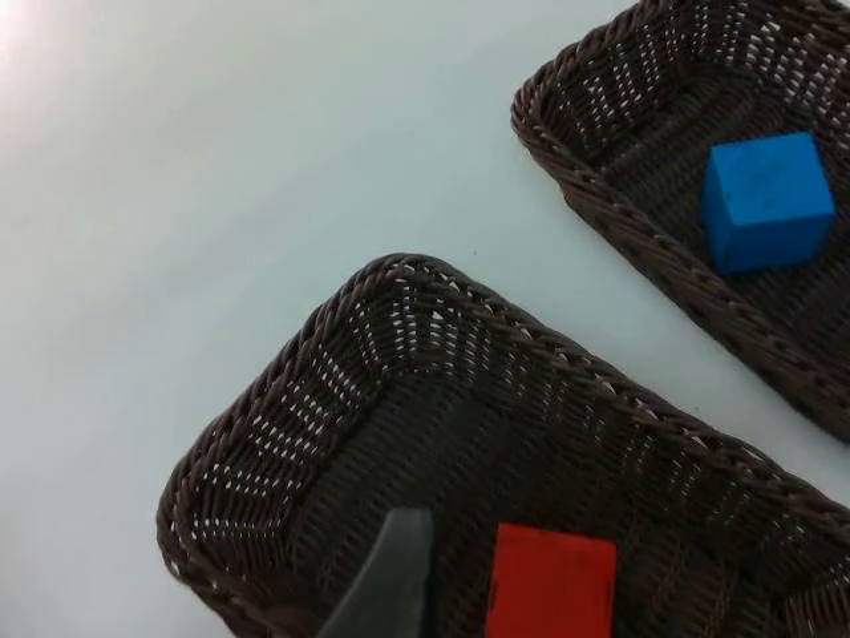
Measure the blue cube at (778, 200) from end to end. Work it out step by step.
Real span ≈ 6.6 cm
Opposite edges: (701, 213), (828, 193)
Apparent span = sqrt((828 - 701)^2 + (213 - 193)^2) = 129 px
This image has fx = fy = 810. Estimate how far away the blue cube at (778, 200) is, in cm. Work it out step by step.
Distance from the camera = focal length * real span / apparent span = 810 * 6.6 / 129 = 41.4 cm
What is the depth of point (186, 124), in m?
0.555
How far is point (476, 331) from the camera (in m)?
0.411
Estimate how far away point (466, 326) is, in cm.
41.4
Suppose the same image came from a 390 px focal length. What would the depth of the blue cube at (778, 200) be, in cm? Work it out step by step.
Distance from the camera = focal length * real span / apparent span = 390 * 6.6 / 129 = 20.0 cm
